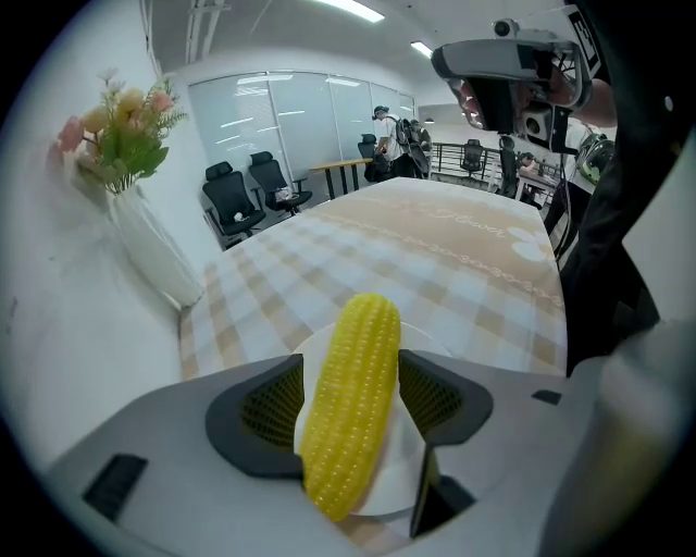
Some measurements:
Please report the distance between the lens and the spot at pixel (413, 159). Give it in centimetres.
177.9 cm.
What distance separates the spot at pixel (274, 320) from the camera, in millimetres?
190 mm.
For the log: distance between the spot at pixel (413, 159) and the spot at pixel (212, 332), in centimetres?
250.5 cm.
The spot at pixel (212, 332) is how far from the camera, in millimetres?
186 mm.
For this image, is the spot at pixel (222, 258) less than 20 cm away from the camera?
No.
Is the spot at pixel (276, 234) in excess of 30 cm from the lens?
Yes.
